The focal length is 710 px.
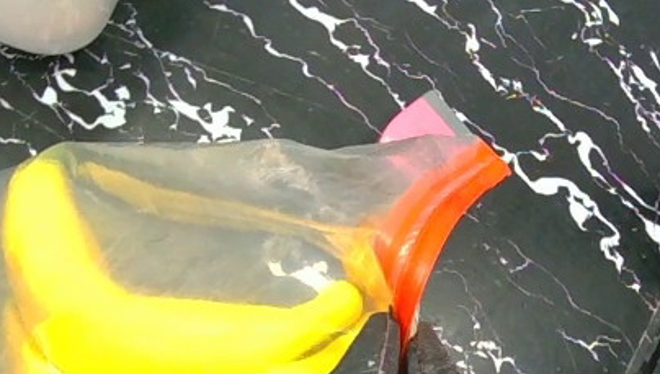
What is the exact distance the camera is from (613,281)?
42.4 cm

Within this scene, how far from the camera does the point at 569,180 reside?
17.44 inches

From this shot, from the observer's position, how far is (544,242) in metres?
0.420

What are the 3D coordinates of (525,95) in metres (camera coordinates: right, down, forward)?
(0.128, -0.060, 0.458)

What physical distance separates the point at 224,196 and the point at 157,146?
0.139 ft

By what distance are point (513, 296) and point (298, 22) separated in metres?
0.203

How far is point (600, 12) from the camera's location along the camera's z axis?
0.509m

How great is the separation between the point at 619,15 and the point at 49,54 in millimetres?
384

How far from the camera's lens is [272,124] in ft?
1.298

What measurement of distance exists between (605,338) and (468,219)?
0.368ft

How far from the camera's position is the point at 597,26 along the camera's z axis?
0.502 m

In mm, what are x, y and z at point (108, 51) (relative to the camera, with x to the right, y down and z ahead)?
(-112, -68, 385)

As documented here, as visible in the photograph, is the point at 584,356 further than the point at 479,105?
No

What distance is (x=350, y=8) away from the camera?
17.35 inches

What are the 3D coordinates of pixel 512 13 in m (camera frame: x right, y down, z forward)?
(0.125, -0.117, 0.481)

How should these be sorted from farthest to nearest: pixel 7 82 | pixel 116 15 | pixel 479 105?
pixel 479 105 > pixel 116 15 > pixel 7 82

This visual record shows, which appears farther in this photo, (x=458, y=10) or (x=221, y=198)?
(x=458, y=10)

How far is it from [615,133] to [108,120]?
32.0 cm

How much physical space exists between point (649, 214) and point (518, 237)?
0.355ft

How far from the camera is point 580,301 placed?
0.412 metres

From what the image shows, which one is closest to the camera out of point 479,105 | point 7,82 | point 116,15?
point 7,82

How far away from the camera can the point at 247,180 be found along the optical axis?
0.373 meters

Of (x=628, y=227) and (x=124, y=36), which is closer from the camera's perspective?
(x=124, y=36)
